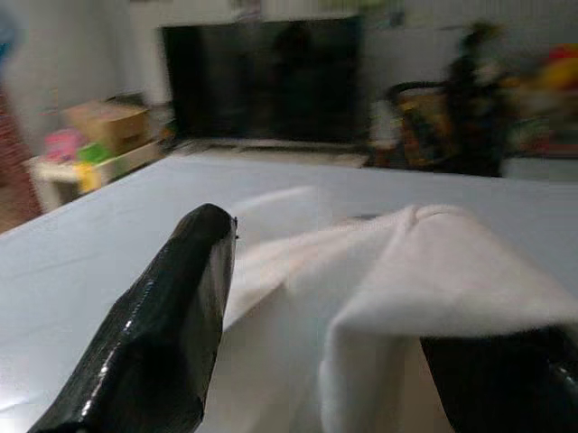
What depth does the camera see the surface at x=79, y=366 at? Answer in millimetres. Around 59 mm.
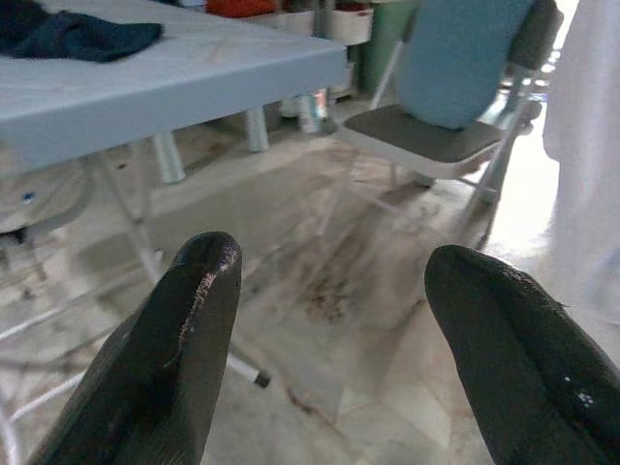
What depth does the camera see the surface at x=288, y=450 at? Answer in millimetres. Around 763 mm.
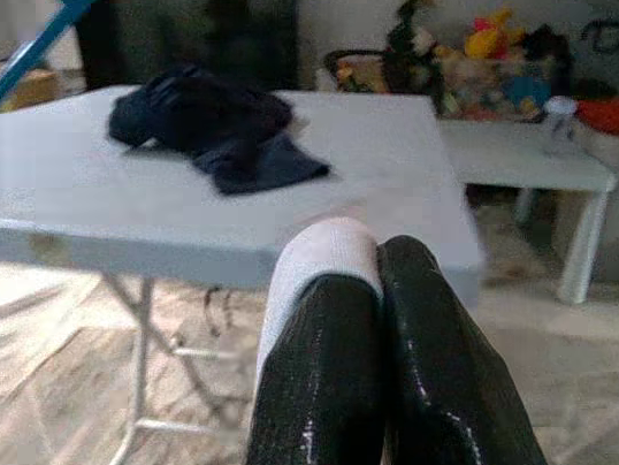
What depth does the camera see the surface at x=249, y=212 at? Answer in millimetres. Around 405 mm.
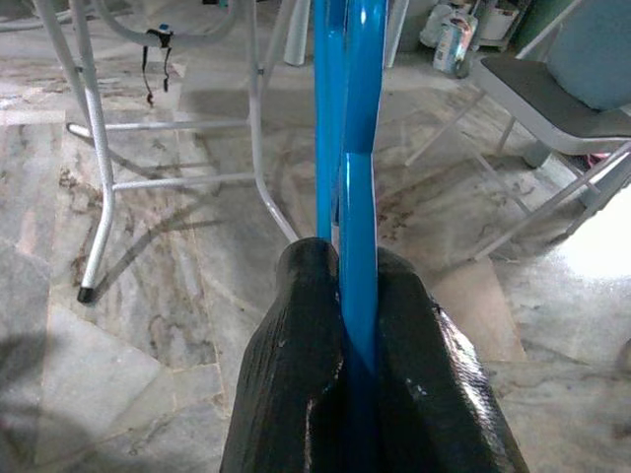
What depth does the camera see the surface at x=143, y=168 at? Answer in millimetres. Around 1038 mm.
